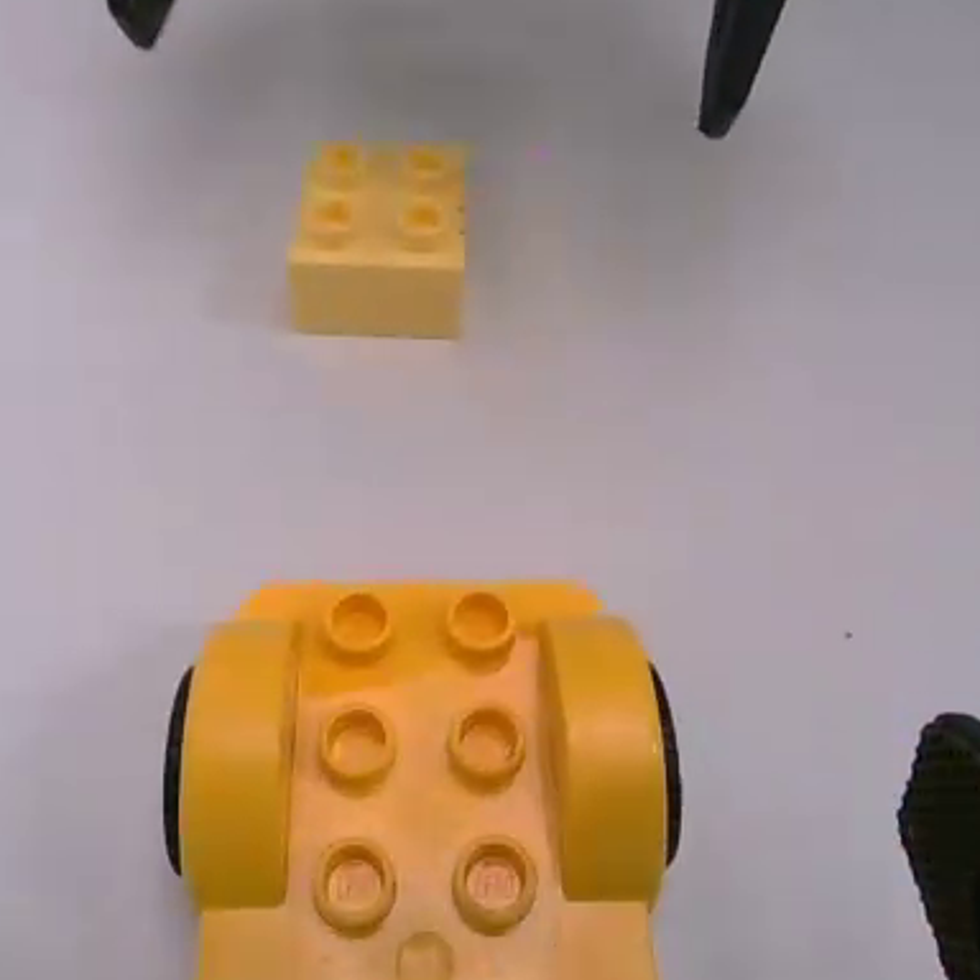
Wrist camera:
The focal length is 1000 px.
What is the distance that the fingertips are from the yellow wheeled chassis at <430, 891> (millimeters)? 28 millimeters
